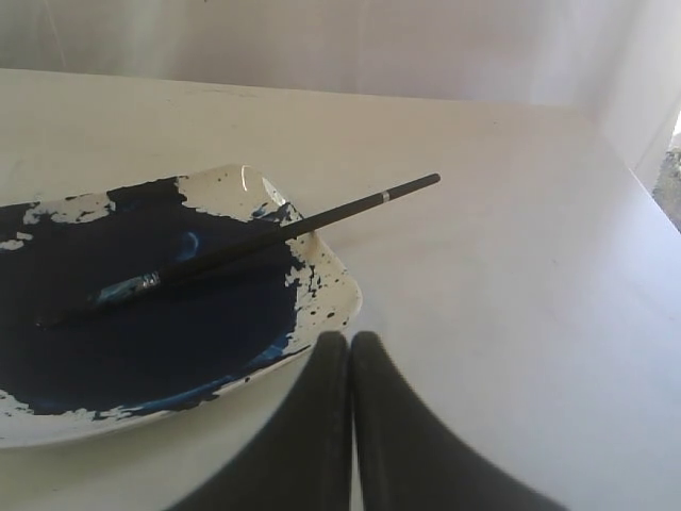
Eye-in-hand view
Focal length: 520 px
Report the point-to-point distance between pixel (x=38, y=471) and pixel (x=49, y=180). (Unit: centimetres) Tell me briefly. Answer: Close to 30.9 centimetres.
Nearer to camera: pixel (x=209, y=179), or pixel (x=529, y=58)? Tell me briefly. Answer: Pixel (x=209, y=179) is the nearer one.
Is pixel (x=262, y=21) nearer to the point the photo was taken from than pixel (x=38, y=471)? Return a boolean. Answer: False
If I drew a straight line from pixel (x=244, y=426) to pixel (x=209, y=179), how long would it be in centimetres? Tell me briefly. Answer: Around 24.8 centimetres, point to point.
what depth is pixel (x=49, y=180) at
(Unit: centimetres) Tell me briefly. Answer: I'd say 49.4 centimetres.
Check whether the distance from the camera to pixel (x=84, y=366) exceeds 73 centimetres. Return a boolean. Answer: False
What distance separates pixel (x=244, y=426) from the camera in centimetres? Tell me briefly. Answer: Roughly 29.1 centimetres.
